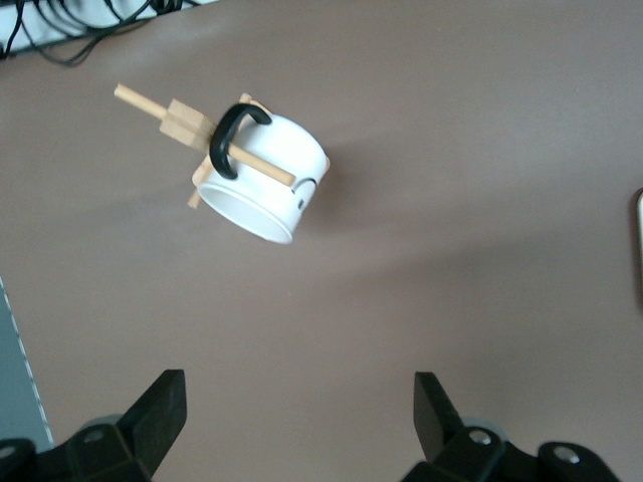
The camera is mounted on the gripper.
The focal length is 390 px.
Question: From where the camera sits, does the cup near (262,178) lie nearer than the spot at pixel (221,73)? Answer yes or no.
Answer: Yes

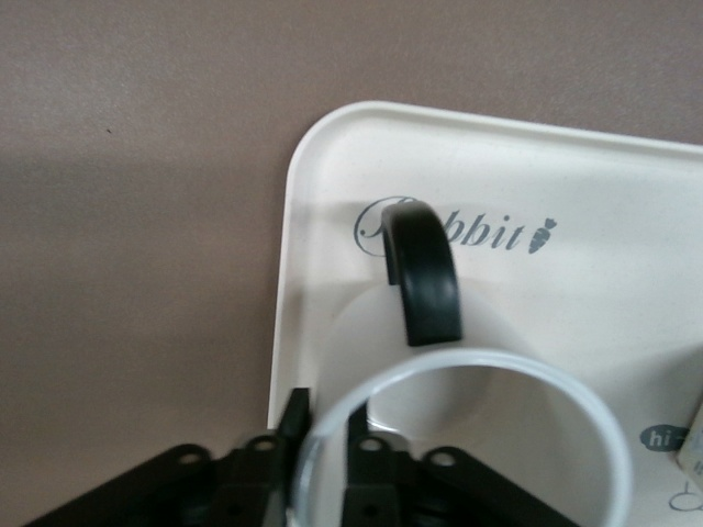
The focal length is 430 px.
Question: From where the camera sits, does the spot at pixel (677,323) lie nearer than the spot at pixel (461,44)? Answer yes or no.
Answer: No

